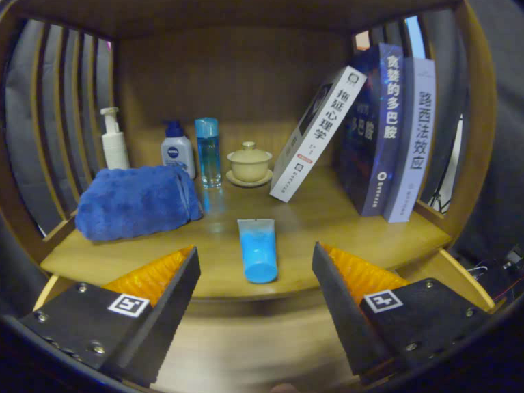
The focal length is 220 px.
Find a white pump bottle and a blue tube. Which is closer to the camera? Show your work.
White pump bottle: pixel (113, 142), depth ≈ 34.8 cm
Blue tube: pixel (257, 249), depth ≈ 19.4 cm
Compare the depths: 19.4 < 34.8
Answer: blue tube
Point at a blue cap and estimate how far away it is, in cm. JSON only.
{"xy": [175, 130], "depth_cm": 39.8}
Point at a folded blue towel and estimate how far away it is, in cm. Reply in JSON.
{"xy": [136, 201], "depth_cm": 24.0}
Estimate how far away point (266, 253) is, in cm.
19.0
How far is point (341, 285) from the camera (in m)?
0.090
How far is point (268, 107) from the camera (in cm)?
45.5
